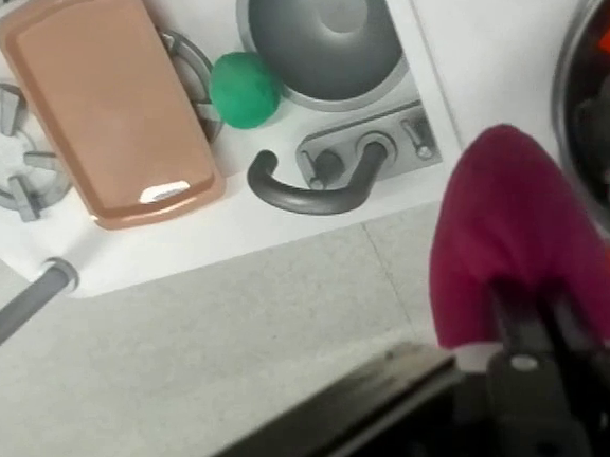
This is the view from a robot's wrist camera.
From the camera, how far is point (537, 352), in centimeters? Answer in JSON.
Answer:
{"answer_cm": 12.5}
What's the range from the camera to point (114, 16), in centimeters? Answer in JSON.
Answer:
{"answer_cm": 71.3}
distance from point (537, 352) to point (340, 329), in centimeters? Answer in JSON.
Answer:
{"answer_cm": 123.2}
